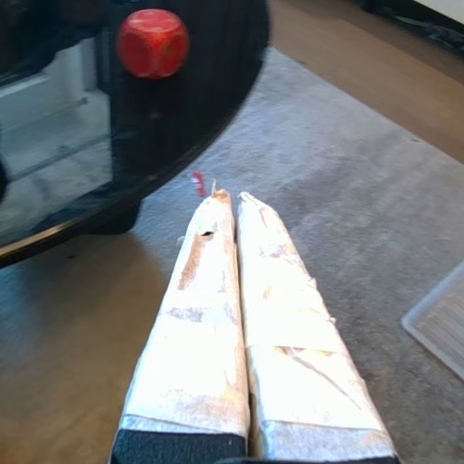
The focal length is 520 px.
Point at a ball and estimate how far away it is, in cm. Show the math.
Location: (152, 34)
Opposite edges: (117, 43), (189, 43)
Span in the image = 189 - 117 = 72 px
Physical span: about 6.8 cm
Distance from the camera = focal length * physical span / span in the image = 520 * 6.8 / 72 = 49.1 cm
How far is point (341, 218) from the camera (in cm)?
101.8
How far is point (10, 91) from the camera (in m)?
0.486
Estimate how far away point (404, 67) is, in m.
1.411
